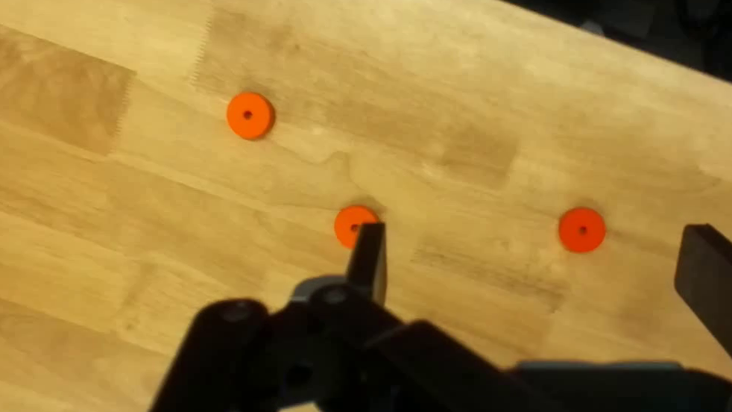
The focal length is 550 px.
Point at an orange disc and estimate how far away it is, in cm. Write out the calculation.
Pixel: (249, 107)
Edge pixels: (233, 98), (266, 131)
Size in the image = √((266 − 233)² + (131 − 98)²) = 47 px
Real size ≈ 3.7 cm
Distance = focal length × real size ÷ size in the image = 550 × 3.7 ÷ 47 = 43.3 cm
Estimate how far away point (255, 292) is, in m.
0.47
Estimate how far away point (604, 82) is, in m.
0.44
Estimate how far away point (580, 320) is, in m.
0.47
